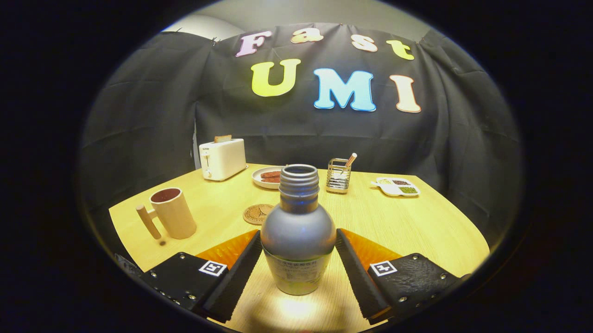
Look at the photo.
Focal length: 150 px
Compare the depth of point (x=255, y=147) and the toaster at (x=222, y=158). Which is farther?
point (x=255, y=147)
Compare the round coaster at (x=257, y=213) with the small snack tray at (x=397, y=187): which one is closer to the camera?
the round coaster
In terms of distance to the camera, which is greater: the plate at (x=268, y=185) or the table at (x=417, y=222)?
the plate
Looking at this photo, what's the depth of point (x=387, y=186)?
about 45.3 cm
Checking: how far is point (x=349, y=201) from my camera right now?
about 39.4 cm
